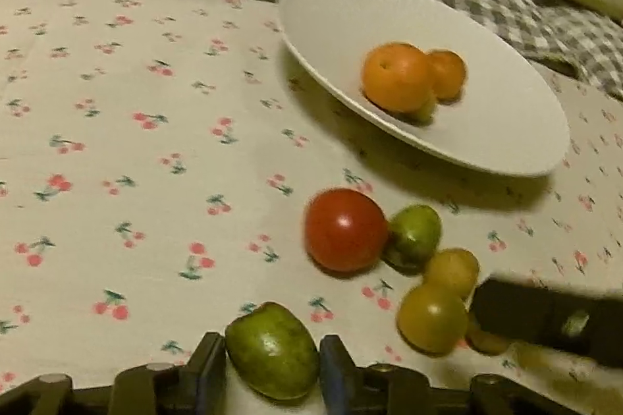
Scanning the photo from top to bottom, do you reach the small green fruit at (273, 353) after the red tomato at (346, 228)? Yes
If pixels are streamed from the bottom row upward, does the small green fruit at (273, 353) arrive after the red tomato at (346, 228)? No
